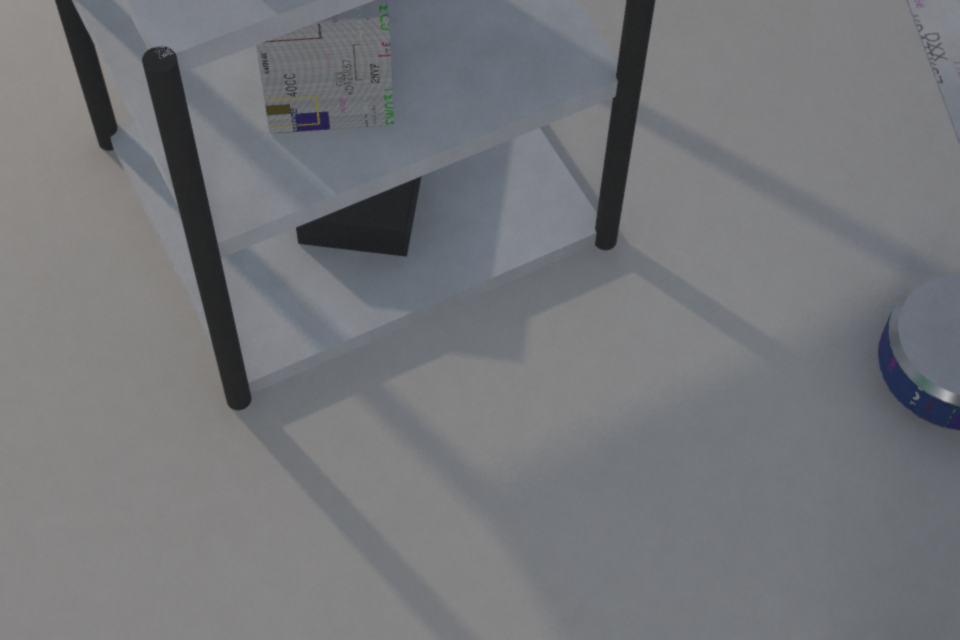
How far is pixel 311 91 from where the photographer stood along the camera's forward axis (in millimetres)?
777

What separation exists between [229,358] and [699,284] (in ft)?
0.902

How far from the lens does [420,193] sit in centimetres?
95.3

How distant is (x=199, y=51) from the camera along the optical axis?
0.657m

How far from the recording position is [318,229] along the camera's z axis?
0.917m

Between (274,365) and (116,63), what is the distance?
18.3cm

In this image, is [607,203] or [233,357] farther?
[607,203]

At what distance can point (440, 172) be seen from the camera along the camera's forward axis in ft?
3.154

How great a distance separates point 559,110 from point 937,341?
0.804 ft

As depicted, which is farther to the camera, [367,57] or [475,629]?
[475,629]

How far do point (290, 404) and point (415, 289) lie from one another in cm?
9.5

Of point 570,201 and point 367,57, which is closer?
point 367,57

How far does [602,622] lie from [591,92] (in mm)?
268

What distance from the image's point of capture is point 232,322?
821mm

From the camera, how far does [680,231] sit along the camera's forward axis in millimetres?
958

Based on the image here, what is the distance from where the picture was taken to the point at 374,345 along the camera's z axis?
3.004 ft

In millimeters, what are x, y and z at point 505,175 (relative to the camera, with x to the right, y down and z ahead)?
(15, -85, 961)

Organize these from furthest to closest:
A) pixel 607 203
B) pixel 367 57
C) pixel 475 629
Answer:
pixel 607 203, pixel 475 629, pixel 367 57

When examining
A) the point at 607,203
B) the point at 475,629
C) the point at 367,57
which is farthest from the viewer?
the point at 607,203

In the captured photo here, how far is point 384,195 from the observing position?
3.013ft

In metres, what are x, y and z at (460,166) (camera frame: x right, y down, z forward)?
(-0.011, -0.090, 0.964)

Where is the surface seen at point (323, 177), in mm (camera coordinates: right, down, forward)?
(-75, -69, 790)

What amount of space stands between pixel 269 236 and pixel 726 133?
13.18 inches
